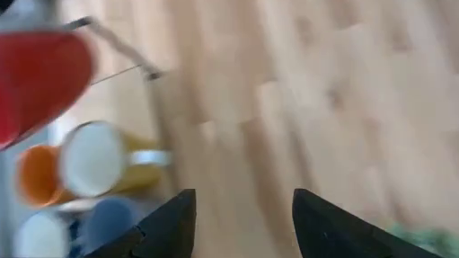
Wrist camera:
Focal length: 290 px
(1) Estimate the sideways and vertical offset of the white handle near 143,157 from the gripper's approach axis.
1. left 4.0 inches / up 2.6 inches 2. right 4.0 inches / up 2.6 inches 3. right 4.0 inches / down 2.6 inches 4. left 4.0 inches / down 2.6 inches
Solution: 4.
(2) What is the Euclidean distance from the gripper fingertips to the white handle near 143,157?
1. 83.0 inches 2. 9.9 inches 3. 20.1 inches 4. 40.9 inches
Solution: 2.
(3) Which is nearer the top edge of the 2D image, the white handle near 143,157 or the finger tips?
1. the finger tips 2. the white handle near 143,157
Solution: 2.
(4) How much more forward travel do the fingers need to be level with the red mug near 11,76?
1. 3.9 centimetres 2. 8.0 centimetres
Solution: 2.
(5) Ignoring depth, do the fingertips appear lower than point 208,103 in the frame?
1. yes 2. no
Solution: 1.
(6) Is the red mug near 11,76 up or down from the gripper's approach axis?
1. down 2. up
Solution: 2.
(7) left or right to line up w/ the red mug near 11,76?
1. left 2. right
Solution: 1.
